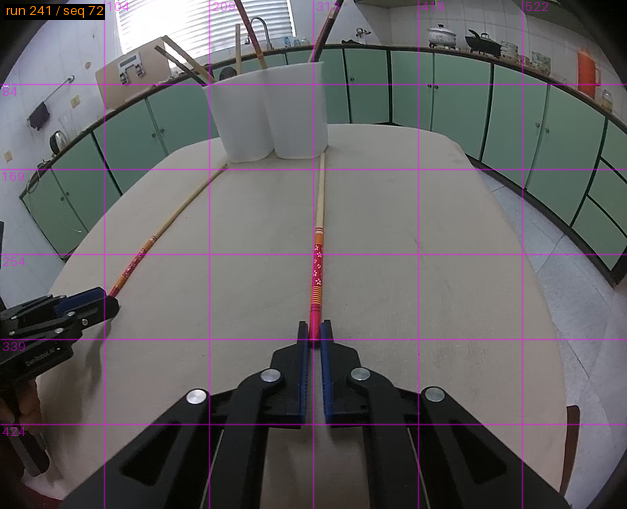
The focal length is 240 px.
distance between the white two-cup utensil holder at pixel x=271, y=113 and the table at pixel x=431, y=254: 235 millimetres
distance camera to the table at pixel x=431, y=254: 150 millimetres
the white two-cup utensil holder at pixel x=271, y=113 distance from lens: 242 millimetres
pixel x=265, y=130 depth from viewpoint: 271 millimetres
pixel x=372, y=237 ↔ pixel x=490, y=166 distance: 1586 millimetres
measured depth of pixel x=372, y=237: 169 millimetres
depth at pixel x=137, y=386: 108 millimetres
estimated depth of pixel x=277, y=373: 80 millimetres
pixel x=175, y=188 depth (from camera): 290 millimetres
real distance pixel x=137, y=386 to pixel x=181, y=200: 223 millimetres
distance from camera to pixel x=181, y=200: 258 millimetres
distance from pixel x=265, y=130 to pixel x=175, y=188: 151 millimetres
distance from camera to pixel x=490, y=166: 1135 millimetres
